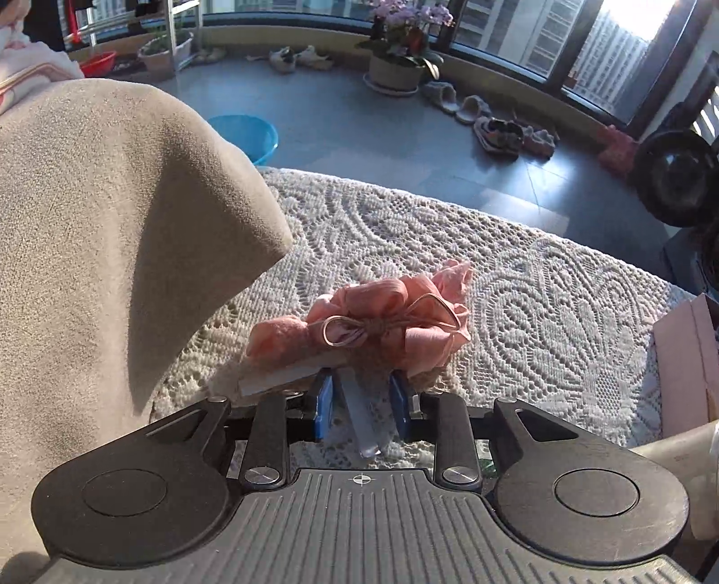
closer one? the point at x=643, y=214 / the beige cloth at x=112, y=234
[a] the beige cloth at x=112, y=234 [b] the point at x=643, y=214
a
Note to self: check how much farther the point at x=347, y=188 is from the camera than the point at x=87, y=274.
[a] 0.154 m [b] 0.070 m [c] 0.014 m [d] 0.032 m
a
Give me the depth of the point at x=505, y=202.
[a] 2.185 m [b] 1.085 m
b
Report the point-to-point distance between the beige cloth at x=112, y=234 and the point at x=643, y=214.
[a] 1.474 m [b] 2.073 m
b
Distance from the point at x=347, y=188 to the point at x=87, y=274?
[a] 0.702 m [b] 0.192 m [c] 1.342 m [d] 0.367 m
b
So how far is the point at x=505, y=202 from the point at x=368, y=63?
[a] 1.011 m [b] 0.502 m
a
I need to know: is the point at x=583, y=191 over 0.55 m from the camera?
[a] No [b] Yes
b
